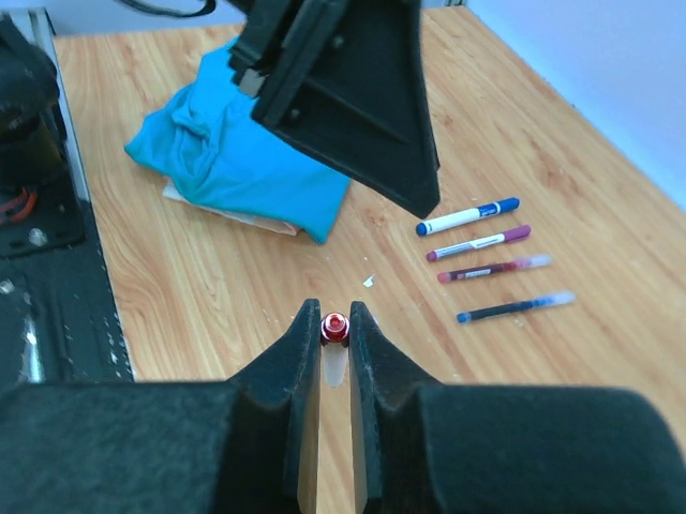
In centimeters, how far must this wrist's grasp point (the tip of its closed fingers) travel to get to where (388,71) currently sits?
9.0

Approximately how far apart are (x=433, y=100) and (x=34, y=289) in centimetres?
54.5

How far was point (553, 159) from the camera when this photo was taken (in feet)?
1.936

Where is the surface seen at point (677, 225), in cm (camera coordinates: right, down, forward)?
(45.6, -3.9, 55.6)

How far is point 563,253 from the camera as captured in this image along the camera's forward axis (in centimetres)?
49.1

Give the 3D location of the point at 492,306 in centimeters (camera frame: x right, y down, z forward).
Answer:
(15.8, 5.4, 43.1)

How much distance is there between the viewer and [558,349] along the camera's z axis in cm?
41.6

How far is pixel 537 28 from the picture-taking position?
2.354 feet

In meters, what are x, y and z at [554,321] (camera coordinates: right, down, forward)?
(0.225, 0.070, 0.434)

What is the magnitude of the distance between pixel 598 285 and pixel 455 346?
0.207m

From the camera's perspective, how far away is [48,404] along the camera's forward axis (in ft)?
0.108

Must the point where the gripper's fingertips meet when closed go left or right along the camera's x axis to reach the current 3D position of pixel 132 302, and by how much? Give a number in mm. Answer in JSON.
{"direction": "left", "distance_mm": 177}

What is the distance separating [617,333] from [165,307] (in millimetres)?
457

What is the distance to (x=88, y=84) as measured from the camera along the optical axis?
1.669ft

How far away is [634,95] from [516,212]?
0.991 ft

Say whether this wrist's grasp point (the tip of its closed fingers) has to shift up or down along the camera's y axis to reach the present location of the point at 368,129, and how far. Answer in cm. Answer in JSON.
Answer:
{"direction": "up", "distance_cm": 6.9}

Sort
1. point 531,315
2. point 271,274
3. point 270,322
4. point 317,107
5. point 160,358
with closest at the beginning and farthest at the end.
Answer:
point 317,107 → point 160,358 → point 270,322 → point 271,274 → point 531,315

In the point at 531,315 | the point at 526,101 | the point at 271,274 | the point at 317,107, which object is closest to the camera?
the point at 317,107

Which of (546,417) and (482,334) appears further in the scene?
(482,334)

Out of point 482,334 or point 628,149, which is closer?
point 482,334

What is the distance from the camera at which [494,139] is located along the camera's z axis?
1.934 feet

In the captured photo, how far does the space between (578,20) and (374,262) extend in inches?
21.91

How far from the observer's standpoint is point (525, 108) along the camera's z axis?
64.8 centimetres

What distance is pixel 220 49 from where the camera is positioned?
21.16 inches

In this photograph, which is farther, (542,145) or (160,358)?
(542,145)

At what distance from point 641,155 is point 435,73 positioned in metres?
0.335

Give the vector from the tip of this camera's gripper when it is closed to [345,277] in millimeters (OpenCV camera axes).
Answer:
(12, 4, 270)
